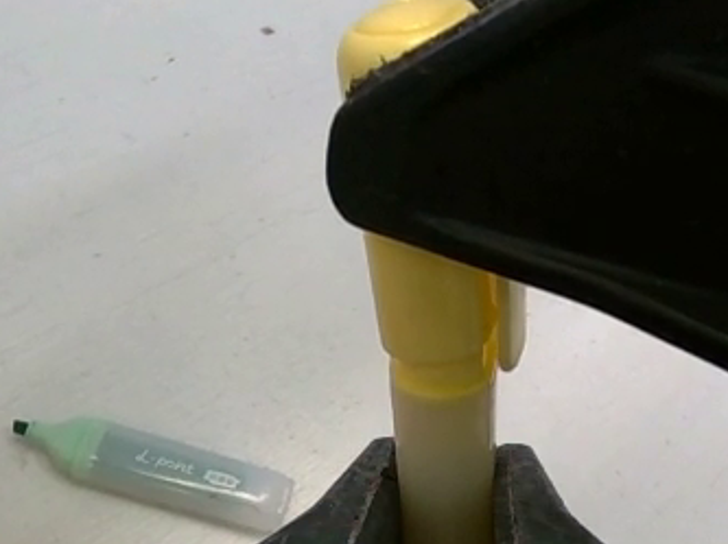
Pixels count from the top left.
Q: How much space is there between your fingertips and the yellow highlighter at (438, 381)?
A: 4.5 centimeters
